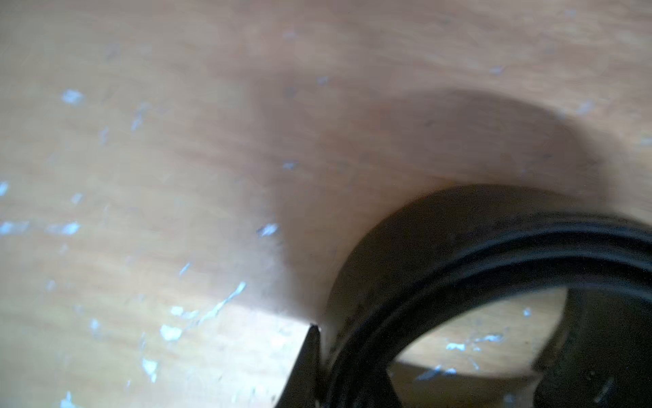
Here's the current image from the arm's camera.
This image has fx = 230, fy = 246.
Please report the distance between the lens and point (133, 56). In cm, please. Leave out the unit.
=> 6.8
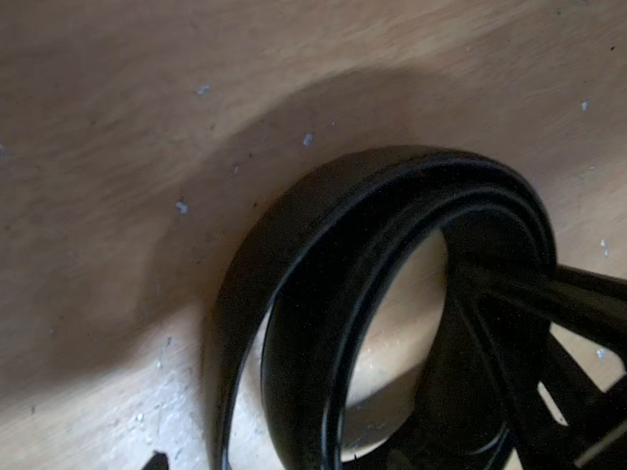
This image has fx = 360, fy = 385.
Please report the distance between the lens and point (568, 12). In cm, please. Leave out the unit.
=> 18.1
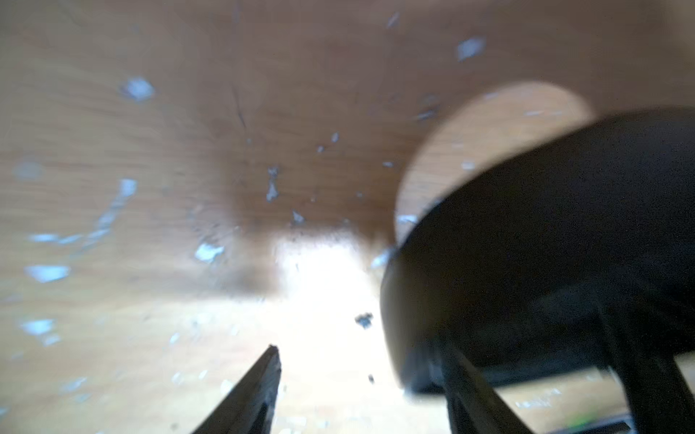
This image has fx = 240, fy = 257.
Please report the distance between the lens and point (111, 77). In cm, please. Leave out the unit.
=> 6.6
